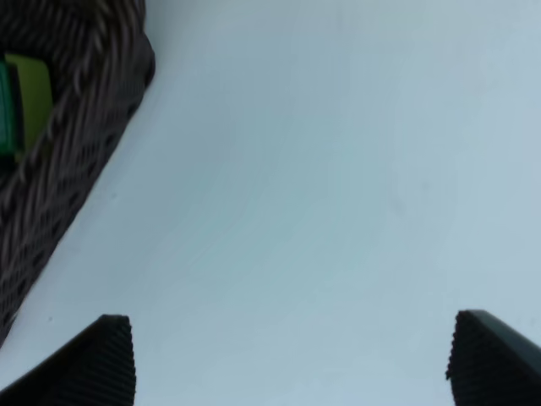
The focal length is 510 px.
Left or right of the claw is the dark brown basket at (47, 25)?
left
How far ahead of your fingertips is the dark brown basket, counting only the way the gripper faces, in cm? Just the number.
18.2
If I want the jaws centered on the dark brown basket vertically in the wrist view, how far up or down do I go, in cm?
up by 5.7
